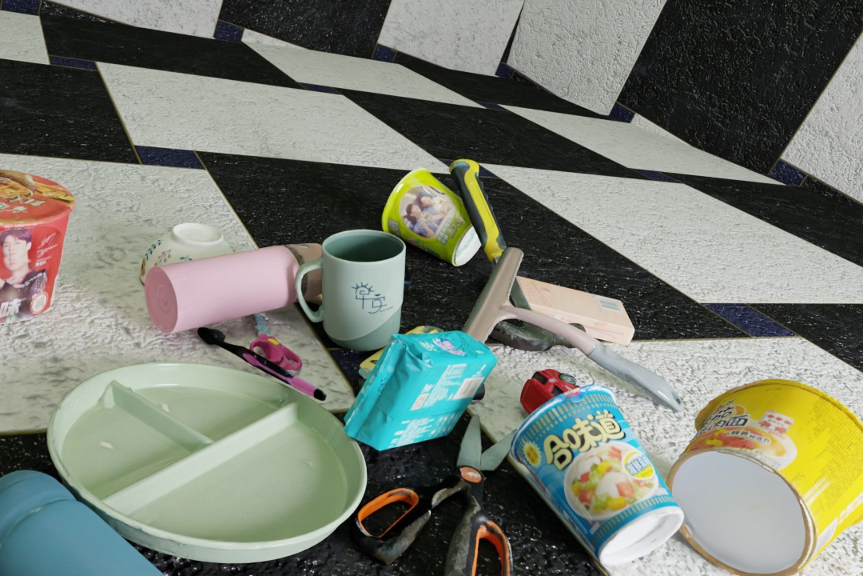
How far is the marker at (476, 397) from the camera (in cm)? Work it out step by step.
Edges: (356, 386), (485, 391)
Real size across the line of sight ≈ 12.4 cm
Size in pixels = √((485 − 356)² + (391 − 386)²) = 129 px
Focal length ≈ 730 px
Depth = focal length × real size ÷ size in pixels = 730 × 12.4 ÷ 129 = 70.2 cm
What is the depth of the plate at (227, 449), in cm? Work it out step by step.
Edges: (47, 439), (366, 487)
Real size across the line of sight ≈ 23.6 cm
Size in pixels = √((366 − 47)² + (487 − 439)²) = 323 px
Depth = focal length × real size ÷ size in pixels = 730 × 23.6 ÷ 323 = 53.3 cm
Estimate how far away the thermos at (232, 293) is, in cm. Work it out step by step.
Edges: (143, 286), (320, 254)
Real size across the line of sight ≈ 18.5 cm
Size in pixels = √((320 − 143)² + (286 − 254)²) = 180 px
Depth = focal length × real size ÷ size in pixels = 730 × 18.5 ÷ 180 = 75.0 cm
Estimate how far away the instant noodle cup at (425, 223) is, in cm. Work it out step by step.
Edges: (387, 199), (480, 246)
Real size across the line of sight ≈ 14.9 cm
Size in pixels = √((480 − 387)² + (246 − 199)²) = 104 px
Depth = focal length × real size ÷ size in pixels = 730 × 14.9 ÷ 104 = 104.6 cm
